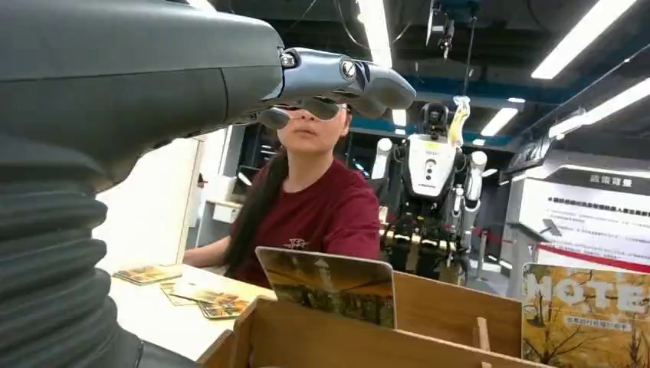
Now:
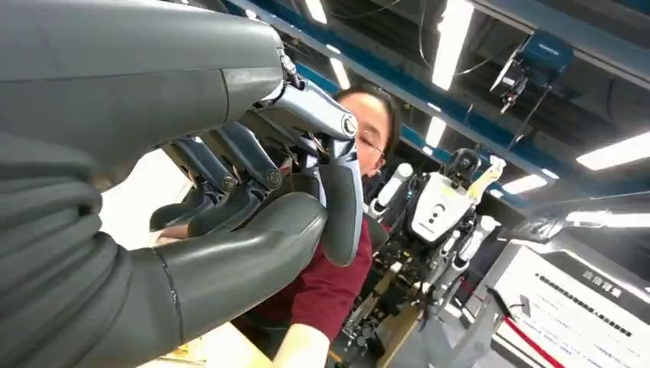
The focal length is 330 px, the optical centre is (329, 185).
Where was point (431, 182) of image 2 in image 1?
[412, 144]
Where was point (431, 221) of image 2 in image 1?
[428, 177]
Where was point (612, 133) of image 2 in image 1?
[549, 40]
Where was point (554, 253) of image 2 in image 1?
[555, 172]
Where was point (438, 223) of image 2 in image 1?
[435, 177]
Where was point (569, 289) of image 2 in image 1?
[584, 199]
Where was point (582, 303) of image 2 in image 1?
[602, 206]
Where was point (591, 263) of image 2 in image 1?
[591, 166]
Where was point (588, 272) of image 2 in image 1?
[593, 176]
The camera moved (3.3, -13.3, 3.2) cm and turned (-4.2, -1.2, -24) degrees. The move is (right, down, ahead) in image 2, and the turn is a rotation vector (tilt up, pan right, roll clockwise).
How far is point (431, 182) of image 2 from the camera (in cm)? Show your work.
Match in image 1: (412, 144)
Lens distortion: small
Without the rotation = (412, 144) rotated by (4.2, 1.2, 24) degrees = (435, 159)
Disparity in y = 159 − 182 = -23 px
Pixels from centre = 159 − 185 = -26 px
Depth = (focal length × move down − pixels from centre × move ahead) ÷ disparity = (330 × (-13.3) − (-26) × 3.2) ÷ (-23) = (-4389 − (-83.2)) ÷ (-23) = -4305.8 ÷ (-23) = 187.2 cm
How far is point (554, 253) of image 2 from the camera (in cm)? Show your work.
Match in image 1: (555, 172)
Lens distortion: small
Without the rotation = (555, 172) rotated by (4.2, 1.2, 24) degrees = (555, 244)
Disparity in y = 244 − 253 = -9 px, too small to triangulate
Depth by eye ≈ 504.2 cm
